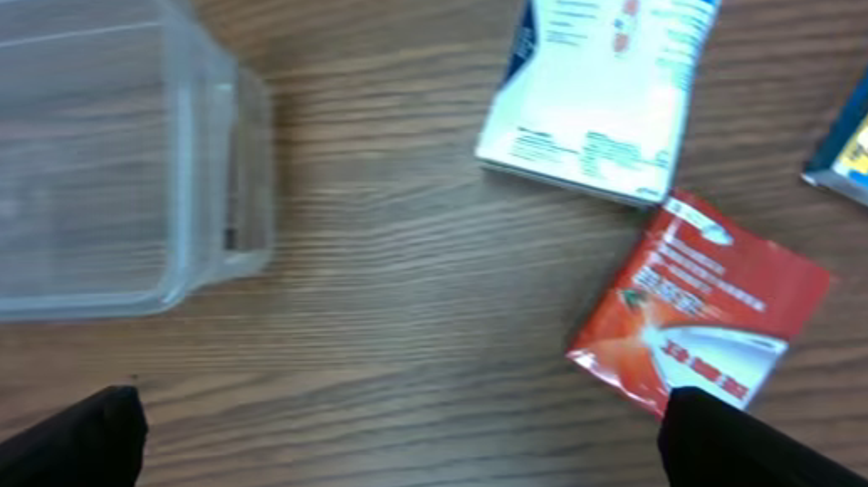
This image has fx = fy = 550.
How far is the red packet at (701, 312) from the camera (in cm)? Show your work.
True size ≈ 8.4 cm
Edge pixels: (640, 403), (753, 236)
Size in the image = √((753 - 640)² + (403 - 236)²) = 202 px
Depth = focal length · true size / size in the image = 550 · 8.4 / 202 = 22.9 cm
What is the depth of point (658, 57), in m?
0.225
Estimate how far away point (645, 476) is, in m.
0.255
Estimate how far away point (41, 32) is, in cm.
25.7
